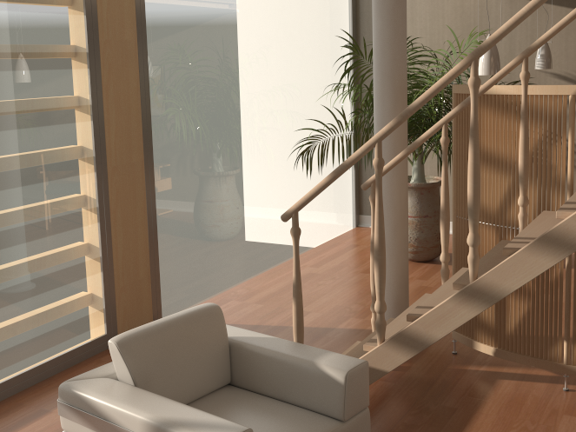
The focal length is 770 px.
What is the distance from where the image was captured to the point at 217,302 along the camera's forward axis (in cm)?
594

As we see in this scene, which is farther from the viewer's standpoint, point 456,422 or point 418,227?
point 418,227

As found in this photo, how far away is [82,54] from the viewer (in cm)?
463

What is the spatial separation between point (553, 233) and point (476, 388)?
1.55 metres

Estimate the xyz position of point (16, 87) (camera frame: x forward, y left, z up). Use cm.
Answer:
(422, 149, 71)

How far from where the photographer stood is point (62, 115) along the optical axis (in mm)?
4530

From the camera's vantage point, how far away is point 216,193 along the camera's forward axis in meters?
6.02

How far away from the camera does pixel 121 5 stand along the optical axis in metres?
4.89

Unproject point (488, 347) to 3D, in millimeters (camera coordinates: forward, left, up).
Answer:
(4460, -1154, -752)

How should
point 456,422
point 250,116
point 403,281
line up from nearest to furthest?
point 456,422 < point 403,281 < point 250,116

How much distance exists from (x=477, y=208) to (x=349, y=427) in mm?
1020

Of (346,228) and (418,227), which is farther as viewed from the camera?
(346,228)

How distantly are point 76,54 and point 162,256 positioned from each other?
5.21 feet

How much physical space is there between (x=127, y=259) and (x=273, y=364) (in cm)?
211

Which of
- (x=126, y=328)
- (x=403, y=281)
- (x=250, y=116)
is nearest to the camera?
(x=403, y=281)

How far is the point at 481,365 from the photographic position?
4.57m

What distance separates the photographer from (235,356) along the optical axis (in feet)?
11.3

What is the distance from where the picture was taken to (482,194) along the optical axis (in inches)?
171

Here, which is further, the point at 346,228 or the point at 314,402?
the point at 346,228

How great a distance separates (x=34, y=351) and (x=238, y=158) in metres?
2.39

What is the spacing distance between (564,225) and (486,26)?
4877 mm

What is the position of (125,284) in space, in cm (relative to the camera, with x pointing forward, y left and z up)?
(514, 107, -45)

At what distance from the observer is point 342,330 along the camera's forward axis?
206 inches
